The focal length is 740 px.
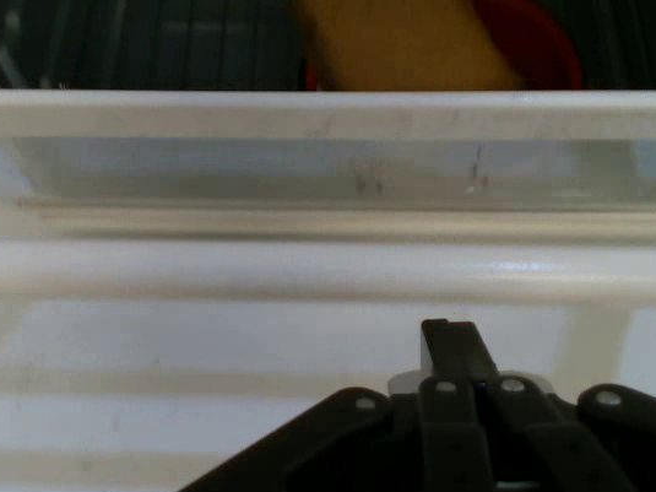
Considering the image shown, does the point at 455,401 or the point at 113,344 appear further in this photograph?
the point at 113,344

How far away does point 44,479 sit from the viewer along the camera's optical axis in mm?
431

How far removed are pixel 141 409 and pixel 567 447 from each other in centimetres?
37.1

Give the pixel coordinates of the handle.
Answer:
(292,271)

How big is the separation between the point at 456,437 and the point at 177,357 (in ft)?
1.186

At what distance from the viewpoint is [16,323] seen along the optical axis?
1.596 feet

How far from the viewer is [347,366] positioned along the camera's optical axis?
0.443 metres

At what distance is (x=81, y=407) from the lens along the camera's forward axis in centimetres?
45.0

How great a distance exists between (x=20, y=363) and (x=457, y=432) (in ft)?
1.367

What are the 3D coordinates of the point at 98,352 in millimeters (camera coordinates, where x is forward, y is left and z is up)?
(467, 144, -67)

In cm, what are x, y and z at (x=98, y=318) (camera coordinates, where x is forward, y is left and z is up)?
(48.0, 14.8, -4.7)

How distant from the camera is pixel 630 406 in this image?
0.133 metres

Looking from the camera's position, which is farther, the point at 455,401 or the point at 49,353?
the point at 49,353

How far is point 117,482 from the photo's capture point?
426mm

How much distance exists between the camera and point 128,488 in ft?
1.391

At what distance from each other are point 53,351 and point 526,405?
402 millimetres

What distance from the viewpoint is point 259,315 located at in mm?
469
